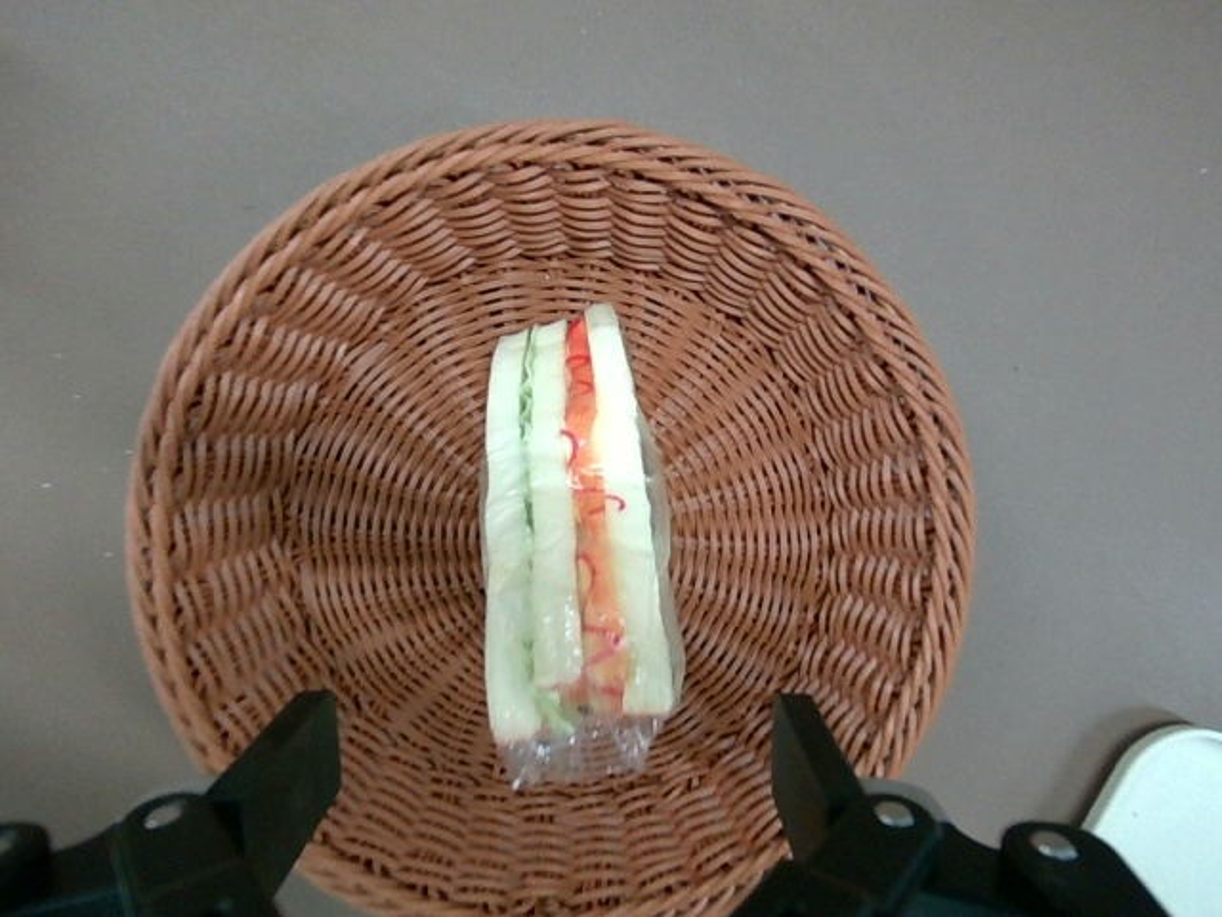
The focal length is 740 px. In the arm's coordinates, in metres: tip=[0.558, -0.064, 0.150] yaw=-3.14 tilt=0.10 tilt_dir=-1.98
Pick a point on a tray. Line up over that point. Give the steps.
Tray: at (1165, 820)
Spot straight below the gripper: (563, 678)
Error right in the image ≈ 0.267 m
Error up in the image ≈ -0.120 m
Image right, in the arm's axes = (cos(yaw), sin(yaw)) = (cos(-3.14), sin(-3.14)) = (-1.000, -0.002)
Image up, in the arm's axes = (-sin(yaw), cos(yaw)) = (0.002, -1.000)
Move = error right × image right + error up × image up = 0.267 × (-1.000, -0.002) + (-0.120) × (0.002, -1.000) = (-0.267, 0.119) m
Goal = tip + move = (0.558, -0.064) + (-0.267, 0.119) = (0.291, 0.055) m
Distance to move = √((-0.267)² + 0.119²) = 0.292 m
Lined up already (within 0.02 m)? 0.292 ≥ 0.02, so no
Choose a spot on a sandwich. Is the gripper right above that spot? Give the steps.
Sandwich: at (571, 547)
Spot straight below the gripper: (563, 678)
Error right in the image ≈ 0.002 m
Error up in the image ≈ 0.029 m
Image right, in the arm's axes = (cos(yaw), sin(yaw)) = (cos(-3.14), sin(-3.14)) = (-1.000, -0.002)
Image up, in the arm's axes = (-sin(yaw), cos(yaw)) = (0.002, -1.000)
Move = error right × image right + error up × image up = 0.002 × (-1.000, -0.002) + 0.029 × (0.002, -1.000) = (-0.002, -0.029) m
Goal = tip + move = (0.558, -0.064) + (-0.002, -0.029) = (0.556, -0.093) m
Distance to move = √((-0.002)² + (-0.029)²) = 0.029 m
Lined up (within 0.02 m)? 0.029 ≥ 0.02, so no
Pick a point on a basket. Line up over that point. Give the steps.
Basket: at (247, 495)
Spot straight below the gripper: (563, 678)
Error right in the image ≈ -0.121 m
Error up in the image ≈ 0.034 m
Image right, in the arm's axes = (cos(yaw), sin(yaw)) = (cos(-3.14), sin(-3.14)) = (-1.000, -0.002)
Image up, in the arm's axes = (-sin(yaw), cos(yaw)) = (0.002, -1.000)
Move = error right × image right + error up × image up = -0.121 × (-1.000, -0.002) + 0.034 × (0.002, -1.000) = (0.121, -0.034) m
Goal = tip + move = (0.558, -0.064) + (0.121, -0.034) = (0.679, -0.098) m
Distance to move = √(0.121² + (-0.034)²) = 0.126 m
Lined up already (within 0.02 m)? 0.126 ≥ 0.02, so no
